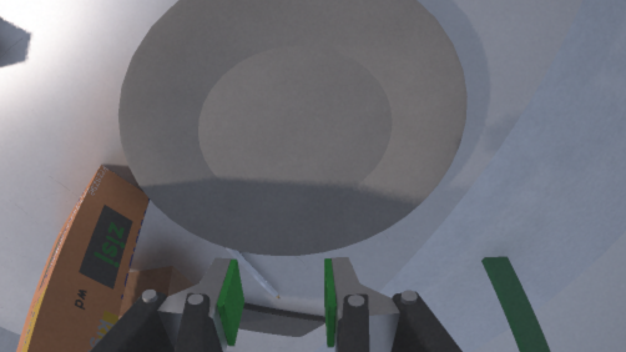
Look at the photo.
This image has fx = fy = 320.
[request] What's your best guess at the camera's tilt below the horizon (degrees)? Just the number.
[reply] 47
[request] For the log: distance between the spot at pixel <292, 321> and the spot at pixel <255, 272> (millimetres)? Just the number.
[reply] 130
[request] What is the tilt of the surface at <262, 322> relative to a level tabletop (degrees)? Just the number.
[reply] 0
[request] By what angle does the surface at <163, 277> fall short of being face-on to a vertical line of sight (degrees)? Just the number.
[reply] 89
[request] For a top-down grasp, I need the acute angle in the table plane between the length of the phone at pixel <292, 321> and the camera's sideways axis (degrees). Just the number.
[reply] 34
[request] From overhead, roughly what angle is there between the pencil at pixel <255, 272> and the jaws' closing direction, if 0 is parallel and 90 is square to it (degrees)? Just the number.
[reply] 73
